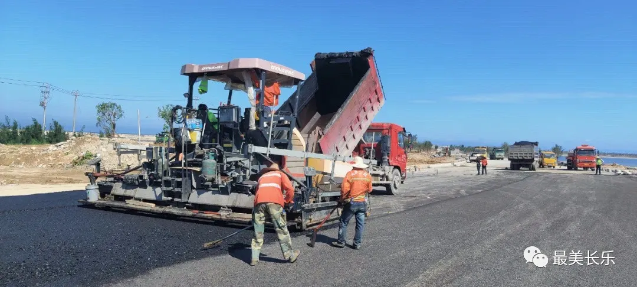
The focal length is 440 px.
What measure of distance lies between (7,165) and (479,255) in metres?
24.6

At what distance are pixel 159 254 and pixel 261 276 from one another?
5.21ft

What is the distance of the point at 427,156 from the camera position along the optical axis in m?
61.4

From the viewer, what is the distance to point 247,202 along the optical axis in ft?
23.6

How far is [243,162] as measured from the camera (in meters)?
7.43

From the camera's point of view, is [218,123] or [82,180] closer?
[218,123]

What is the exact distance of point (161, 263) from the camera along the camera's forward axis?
5.22m

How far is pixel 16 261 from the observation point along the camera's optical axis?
5.18m

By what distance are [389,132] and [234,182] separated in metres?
7.31

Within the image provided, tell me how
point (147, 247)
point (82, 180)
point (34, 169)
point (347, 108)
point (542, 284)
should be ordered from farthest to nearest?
point (34, 169)
point (82, 180)
point (347, 108)
point (147, 247)
point (542, 284)

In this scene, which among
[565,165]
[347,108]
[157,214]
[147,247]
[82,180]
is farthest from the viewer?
[565,165]

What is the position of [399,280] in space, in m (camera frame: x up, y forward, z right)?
(-1.49, 4.76, 0.88)

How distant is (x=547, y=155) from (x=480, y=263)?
40221mm

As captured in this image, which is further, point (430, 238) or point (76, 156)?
point (76, 156)

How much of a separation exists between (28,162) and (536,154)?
36332 mm

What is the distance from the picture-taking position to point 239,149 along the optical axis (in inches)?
319

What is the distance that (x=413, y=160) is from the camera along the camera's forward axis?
157 feet

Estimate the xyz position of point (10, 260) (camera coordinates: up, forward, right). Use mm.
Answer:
(-1401, 5250, -3706)

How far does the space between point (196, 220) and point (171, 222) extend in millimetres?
435

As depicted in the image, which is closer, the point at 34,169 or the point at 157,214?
the point at 157,214

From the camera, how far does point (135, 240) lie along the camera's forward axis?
248 inches

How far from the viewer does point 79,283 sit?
4.45m

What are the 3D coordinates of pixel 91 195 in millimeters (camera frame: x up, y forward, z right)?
(-1049, 8875, -4623)
